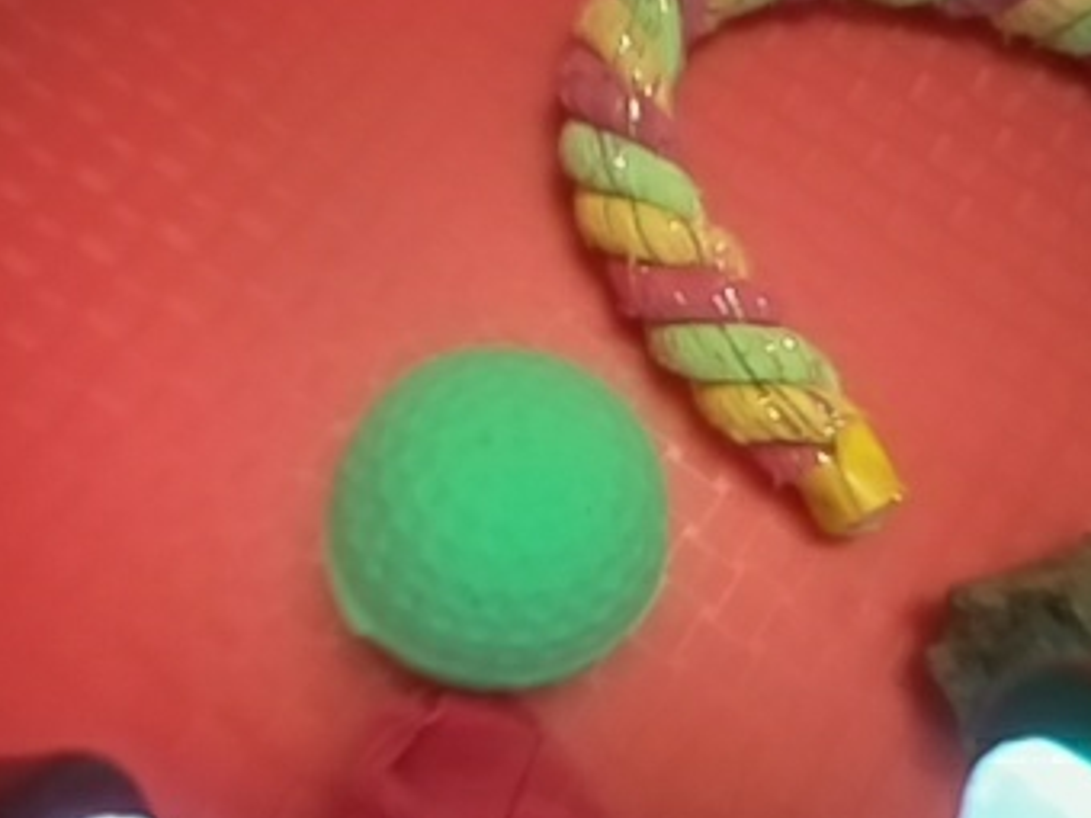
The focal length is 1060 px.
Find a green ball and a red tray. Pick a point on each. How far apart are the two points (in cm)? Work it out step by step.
Green ball: at (495, 511), depth ≈ 11.4 cm
Red tray: at (81, 101), depth ≈ 15.4 cm
Offset across the image ≈ 8.8 cm
Depth offset = 15.4 − 11.4 = 4.0 cm
Distance = √(offset across the image² + depth offset²) = √(8.8² + 4.0²) = 9.7 cm
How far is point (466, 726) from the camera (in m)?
0.121
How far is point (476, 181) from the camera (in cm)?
15.9
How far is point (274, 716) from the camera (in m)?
0.137
